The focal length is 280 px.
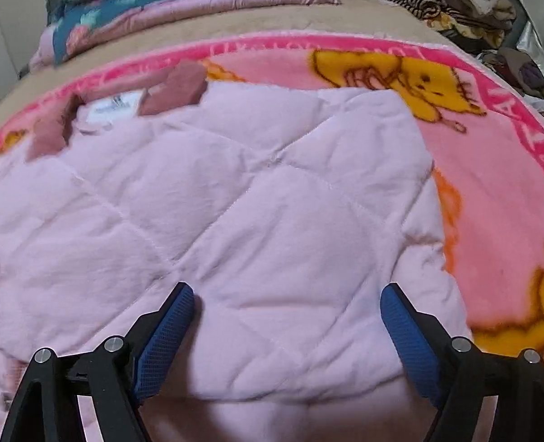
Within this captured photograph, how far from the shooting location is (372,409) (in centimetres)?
8.1

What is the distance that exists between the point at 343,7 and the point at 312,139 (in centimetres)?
91.4

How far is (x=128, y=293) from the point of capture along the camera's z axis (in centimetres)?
11.0

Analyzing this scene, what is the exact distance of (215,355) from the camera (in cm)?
9.5

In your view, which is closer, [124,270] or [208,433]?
[208,433]

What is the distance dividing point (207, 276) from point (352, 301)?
0.199 feet

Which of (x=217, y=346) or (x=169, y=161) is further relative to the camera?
(x=169, y=161)

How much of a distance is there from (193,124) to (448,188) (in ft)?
0.61

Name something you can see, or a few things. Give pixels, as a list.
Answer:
- pink cartoon blanket (529, 199)

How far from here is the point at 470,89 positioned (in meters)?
0.27

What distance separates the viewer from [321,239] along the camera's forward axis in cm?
11.8

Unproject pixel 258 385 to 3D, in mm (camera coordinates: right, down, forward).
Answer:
(-6, 59, 87)

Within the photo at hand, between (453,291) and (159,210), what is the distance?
0.14 meters

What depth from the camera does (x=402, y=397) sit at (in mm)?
82

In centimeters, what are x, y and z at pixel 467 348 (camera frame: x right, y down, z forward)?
(5.8, 3.9, 6.2)

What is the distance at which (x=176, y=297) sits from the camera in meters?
0.10

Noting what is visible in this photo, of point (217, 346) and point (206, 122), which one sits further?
point (206, 122)

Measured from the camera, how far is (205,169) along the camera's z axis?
0.457 feet
